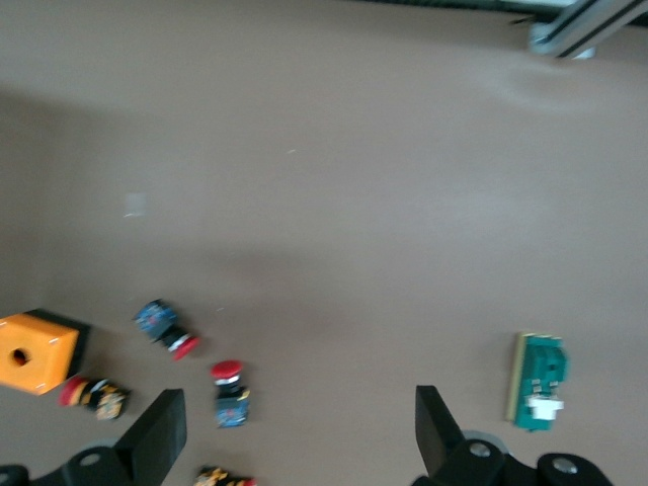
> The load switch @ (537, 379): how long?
It's 12.1 cm long.
